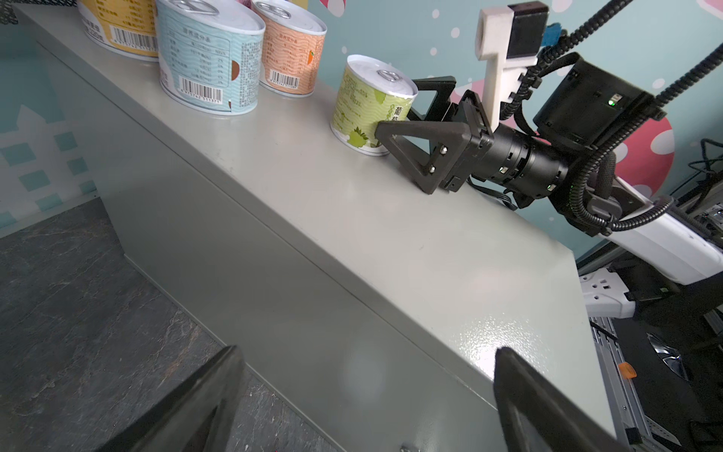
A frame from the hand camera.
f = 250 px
Would the hand remain short of the green can seen at column 377, row 93 following a 10 centimetres forward move along its axis? (yes/no)
Answer:
yes
Up or down from the gripper's aim in the wrist cam: how far to the green can seen at column 377, row 93? I need it in centimetres. Reply in plain English.
Answer:
Move 8.0 centimetres up.
From where the fingers are now, what move reaches the light blue can seen at column 212, row 32? Give all three directions. I need it in centimetres. Reply in plain English.
Answer:
Travel 10.4 centimetres left, 11.7 centimetres up and 15.0 centimetres forward.
is the green can seen at column 377, row 93 on the gripper's right side
(yes/no)
Answer:
yes
